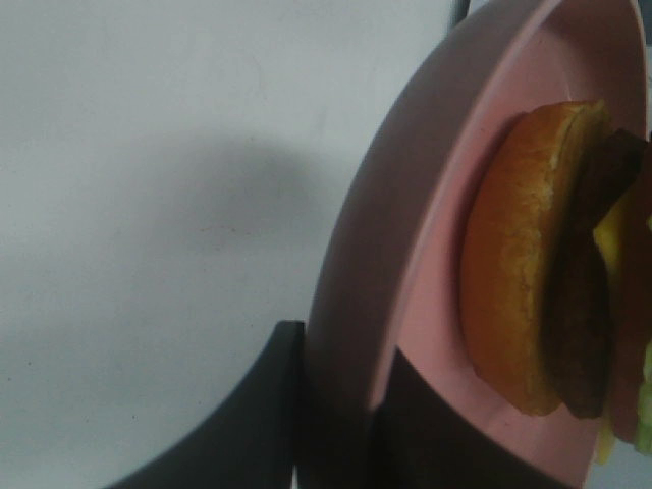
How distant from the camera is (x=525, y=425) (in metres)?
0.186

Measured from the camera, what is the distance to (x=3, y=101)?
0.205m

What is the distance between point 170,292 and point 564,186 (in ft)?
0.698

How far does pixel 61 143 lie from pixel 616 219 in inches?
8.47

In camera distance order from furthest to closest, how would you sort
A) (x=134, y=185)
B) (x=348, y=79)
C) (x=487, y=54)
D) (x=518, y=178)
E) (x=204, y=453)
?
1. (x=348, y=79)
2. (x=134, y=185)
3. (x=518, y=178)
4. (x=487, y=54)
5. (x=204, y=453)

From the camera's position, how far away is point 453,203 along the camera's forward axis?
5.66 inches

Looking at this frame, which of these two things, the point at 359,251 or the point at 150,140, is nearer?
the point at 359,251

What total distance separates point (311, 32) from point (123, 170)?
6.15 inches

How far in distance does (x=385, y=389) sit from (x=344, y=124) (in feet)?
1.009

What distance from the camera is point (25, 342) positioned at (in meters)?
0.230

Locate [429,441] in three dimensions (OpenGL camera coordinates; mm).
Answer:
(14, -30, -70)

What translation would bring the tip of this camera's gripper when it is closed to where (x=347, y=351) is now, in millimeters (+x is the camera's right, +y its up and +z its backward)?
(3, 10, 38)

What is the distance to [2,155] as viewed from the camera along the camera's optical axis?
0.209m

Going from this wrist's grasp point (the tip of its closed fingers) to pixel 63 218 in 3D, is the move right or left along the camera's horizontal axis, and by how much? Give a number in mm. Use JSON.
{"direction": "left", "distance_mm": 119}

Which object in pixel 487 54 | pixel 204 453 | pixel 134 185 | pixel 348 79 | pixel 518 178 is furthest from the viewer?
pixel 348 79

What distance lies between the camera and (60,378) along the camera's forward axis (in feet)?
0.802

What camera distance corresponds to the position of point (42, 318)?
0.233m

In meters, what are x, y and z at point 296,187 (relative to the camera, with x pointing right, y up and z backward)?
(-0.020, 0.024, -0.346)

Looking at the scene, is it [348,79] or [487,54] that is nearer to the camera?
[487,54]

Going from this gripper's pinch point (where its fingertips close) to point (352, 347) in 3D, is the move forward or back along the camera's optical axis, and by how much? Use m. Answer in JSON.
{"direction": "back", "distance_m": 0.038}

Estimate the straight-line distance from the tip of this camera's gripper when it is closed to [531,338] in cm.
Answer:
6.0

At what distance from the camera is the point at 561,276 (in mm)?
143

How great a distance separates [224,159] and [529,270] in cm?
20.1

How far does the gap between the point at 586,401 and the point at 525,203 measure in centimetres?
6.1

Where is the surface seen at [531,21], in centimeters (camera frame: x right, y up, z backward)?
(3.5, 3.5, -8.8)

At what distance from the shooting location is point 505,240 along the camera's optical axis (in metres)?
0.141

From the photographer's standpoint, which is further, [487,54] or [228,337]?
[228,337]
